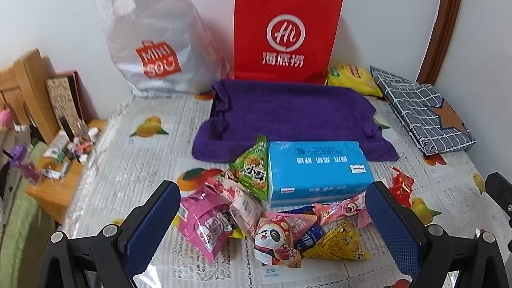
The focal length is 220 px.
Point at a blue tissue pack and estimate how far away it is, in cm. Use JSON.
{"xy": [326, 170], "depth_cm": 29.7}
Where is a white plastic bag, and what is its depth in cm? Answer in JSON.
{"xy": [161, 46], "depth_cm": 39.6}
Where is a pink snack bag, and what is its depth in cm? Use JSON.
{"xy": [203, 211], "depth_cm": 22.7}
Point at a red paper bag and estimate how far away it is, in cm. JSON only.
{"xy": [286, 20], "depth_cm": 44.0}
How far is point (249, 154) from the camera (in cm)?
31.2
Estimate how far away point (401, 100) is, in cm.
50.3
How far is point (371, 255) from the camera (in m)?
0.245
